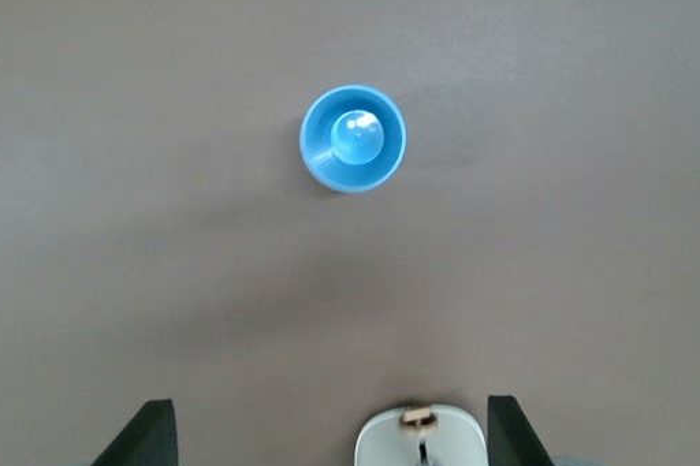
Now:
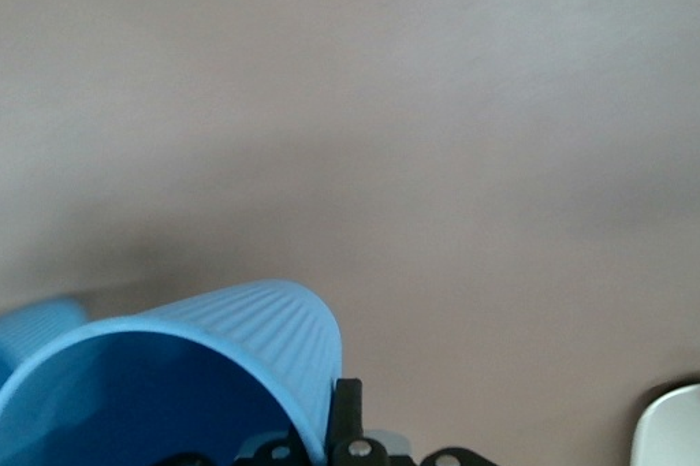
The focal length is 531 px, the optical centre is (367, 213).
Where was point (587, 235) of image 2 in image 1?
[294, 270]
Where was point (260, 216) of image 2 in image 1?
[14, 259]
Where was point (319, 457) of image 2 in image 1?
on the gripper
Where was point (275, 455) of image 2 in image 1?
on the gripper
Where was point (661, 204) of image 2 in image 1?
[355, 241]
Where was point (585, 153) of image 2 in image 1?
[283, 198]
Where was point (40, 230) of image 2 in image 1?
out of view
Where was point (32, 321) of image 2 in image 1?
out of view
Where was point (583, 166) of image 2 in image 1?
[282, 209]
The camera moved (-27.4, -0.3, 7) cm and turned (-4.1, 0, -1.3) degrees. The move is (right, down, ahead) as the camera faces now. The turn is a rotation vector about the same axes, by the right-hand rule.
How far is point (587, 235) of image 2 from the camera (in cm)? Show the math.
In image 1: (294, 270)
Lens distortion: small
Corrected for the turn = (294, 270) rotated by (4.1, 0, 1.3) degrees = (294, 230)
Shift in x = 294 − 587 = -293 px
Pixels from centre = 294 − 367 = -73 px
Depth = (focal length × move right − pixels from centre × move ahead) / shift = (531 × (-27.4) − (-73) × 7) / (-293) = (-14549.4 − (-511)) / (-293) = -14038.4 / (-293) = 47.9 cm
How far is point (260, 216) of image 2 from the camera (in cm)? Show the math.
In image 1: (14, 259)
Lens distortion: small
Corrected for the turn = (14, 259) rotated by (4.1, 0, 1.3) degrees = (15, 213)
Shift in x = 15 − 260 = -245 px
Pixels from centre = 15 − 367 = -352 px
Depth = (focal length × move right − pixels from centre × move ahead) / shift = (531 × (-27.4) − (-352) × 7) / (-245) = (-14549.4 − (-2464)) / (-245) = -12085.4 / (-245) = 49.3 cm
